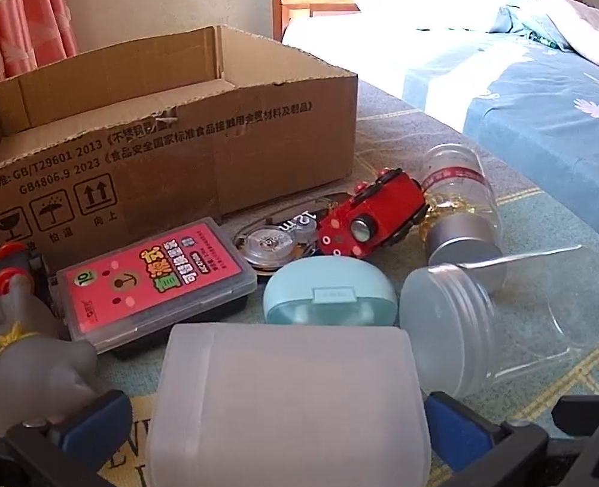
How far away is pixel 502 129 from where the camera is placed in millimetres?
697

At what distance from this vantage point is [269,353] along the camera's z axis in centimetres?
13.4

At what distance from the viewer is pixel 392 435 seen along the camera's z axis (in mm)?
116

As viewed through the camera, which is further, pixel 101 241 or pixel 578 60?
pixel 578 60

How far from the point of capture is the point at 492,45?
3.902 ft

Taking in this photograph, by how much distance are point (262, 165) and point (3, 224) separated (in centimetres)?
14.6

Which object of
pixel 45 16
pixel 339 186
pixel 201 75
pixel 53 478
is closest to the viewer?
pixel 53 478

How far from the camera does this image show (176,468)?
0.111 meters

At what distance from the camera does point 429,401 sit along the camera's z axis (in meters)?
0.127

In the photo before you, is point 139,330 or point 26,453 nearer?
point 26,453

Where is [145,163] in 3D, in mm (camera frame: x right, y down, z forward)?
(-77, -42, 214)

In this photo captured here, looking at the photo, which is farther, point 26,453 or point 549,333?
point 549,333

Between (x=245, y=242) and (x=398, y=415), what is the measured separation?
137 mm

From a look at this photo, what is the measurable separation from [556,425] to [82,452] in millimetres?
175

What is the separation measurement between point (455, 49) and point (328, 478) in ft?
3.998

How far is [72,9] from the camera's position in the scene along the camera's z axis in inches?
43.70

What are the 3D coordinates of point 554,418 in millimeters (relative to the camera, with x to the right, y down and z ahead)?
(107, 69, 153)

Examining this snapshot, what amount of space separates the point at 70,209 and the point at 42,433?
148 mm

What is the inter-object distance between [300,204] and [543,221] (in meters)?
0.169

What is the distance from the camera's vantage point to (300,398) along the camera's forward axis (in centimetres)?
12.4

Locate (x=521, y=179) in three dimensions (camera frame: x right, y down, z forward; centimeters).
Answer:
(17.5, -5.4, 32.1)

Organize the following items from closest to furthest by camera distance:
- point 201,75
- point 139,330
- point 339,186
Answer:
1. point 139,330
2. point 339,186
3. point 201,75

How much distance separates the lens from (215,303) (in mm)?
195
